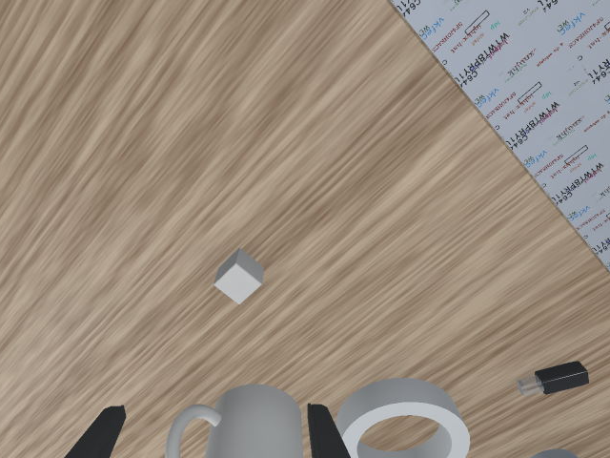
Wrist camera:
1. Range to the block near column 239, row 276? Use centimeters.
From the viewpoint of this photo, the block near column 239, row 276 is 24.4 centimeters away.
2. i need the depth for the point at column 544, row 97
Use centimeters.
The z-distance from the camera to the point at column 544, row 97 is 107.0 centimeters.
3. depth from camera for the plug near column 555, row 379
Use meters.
The range from the camera to the plug near column 555, row 379 is 0.309 meters.
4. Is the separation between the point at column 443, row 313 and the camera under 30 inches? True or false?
True.
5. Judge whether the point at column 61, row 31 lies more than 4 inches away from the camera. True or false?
True.
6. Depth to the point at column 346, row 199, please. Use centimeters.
The point at column 346, row 199 is at a depth of 25.1 centimeters.
